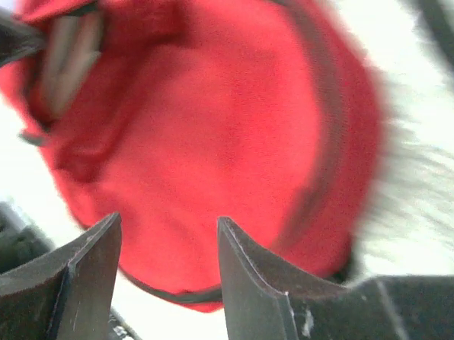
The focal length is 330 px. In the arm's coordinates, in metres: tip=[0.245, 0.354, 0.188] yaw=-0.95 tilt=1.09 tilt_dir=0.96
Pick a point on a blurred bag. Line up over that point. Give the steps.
Blurred bag: at (218, 129)
Where the gripper would land: (280, 222)
Gap right in the picture ~ -0.031 m
Gap up in the picture ~ 0.076 m
Picture right, in the arm's axes = (cos(yaw), sin(yaw)) = (cos(-0.95), sin(-0.95)) = (0.582, -0.813)
Picture up, in the arm's axes = (-sin(yaw), cos(yaw)) = (0.813, 0.582)
Move = gap right * picture right + gap up * picture up = -0.031 * (0.582, -0.813) + 0.076 * (0.813, 0.582) = (0.044, 0.069) m
Target = tip + move = (0.245, 0.354) + (0.044, 0.069) = (0.289, 0.423) m
Length of the move = sqrt(0.044**2 + 0.069**2) = 0.082 m
Lined up before moving (within 0.02 m)? 0.082 >= 0.02, so no
